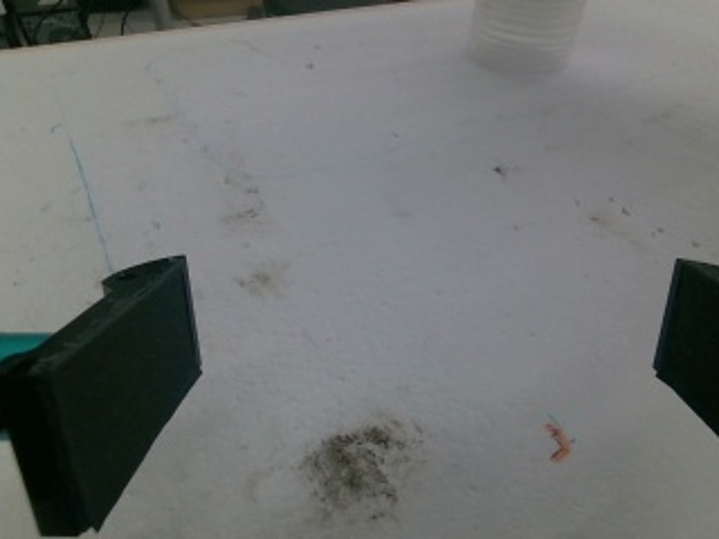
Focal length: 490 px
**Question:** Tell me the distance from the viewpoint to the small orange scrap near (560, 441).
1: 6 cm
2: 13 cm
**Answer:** 2

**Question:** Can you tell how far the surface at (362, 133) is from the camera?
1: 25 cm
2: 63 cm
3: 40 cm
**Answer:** 1

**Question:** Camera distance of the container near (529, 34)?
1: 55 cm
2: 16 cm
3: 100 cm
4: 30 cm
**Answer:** 4

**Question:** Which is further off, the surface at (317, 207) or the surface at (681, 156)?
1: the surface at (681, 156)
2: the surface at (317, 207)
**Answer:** 1

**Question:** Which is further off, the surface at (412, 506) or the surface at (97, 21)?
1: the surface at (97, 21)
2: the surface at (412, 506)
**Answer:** 1

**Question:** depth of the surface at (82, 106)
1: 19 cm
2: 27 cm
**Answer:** 2

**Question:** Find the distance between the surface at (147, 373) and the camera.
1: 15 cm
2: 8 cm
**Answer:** 2

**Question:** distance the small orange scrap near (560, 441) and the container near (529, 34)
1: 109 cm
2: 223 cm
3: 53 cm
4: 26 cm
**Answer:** 4

